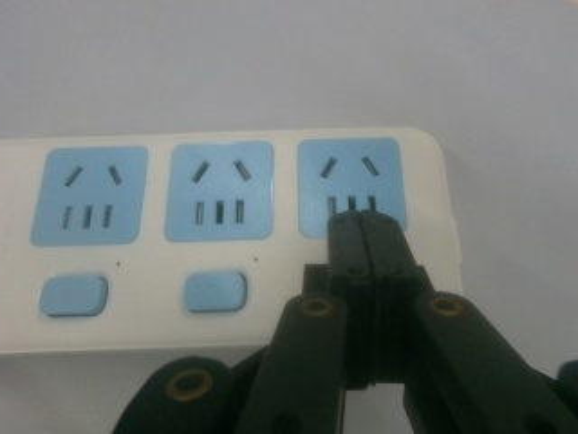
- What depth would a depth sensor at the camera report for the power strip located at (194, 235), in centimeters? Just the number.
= 12.6
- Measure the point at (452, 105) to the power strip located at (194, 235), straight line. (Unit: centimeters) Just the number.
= 12.3
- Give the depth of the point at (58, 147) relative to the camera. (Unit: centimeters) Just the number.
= 14.0
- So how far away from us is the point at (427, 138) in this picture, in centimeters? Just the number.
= 13.2
